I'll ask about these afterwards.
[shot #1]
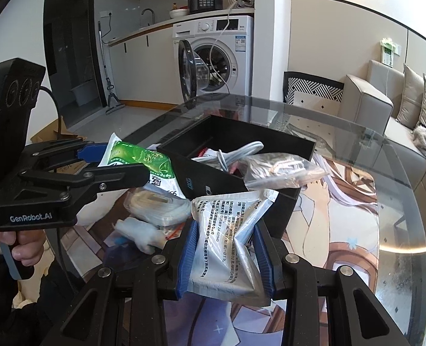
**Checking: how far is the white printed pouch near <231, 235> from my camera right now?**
about 11.2 cm

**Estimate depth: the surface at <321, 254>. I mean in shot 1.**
about 17.3 cm

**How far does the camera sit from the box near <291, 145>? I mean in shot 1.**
about 23.8 cm

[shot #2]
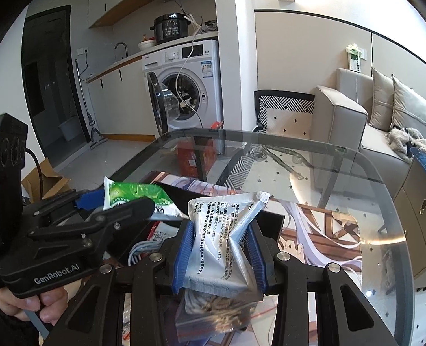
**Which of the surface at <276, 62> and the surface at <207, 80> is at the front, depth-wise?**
the surface at <207, 80>

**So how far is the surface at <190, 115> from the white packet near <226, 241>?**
about 117.0 cm

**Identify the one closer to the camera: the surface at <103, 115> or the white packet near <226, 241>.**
the white packet near <226, 241>

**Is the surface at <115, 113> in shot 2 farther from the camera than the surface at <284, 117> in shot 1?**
yep

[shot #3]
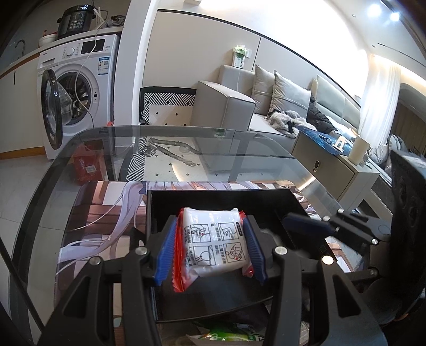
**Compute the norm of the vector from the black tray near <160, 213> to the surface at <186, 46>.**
about 152.3 cm

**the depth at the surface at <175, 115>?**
about 149.8 cm

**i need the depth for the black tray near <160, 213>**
about 17.1 cm

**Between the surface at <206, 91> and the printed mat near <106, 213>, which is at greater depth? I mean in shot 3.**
the surface at <206, 91>

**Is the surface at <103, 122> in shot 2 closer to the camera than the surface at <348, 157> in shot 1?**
nope

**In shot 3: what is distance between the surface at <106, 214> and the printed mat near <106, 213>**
about 0.3 cm

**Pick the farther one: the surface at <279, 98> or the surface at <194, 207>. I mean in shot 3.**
the surface at <279, 98>

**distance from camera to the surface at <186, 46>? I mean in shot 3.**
about 109.7 cm

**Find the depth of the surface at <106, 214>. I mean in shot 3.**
about 19.1 cm

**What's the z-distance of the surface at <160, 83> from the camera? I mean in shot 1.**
about 160.5 cm

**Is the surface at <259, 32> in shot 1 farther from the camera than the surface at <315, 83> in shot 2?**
nope

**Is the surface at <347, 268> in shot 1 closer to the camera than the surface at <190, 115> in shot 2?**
yep

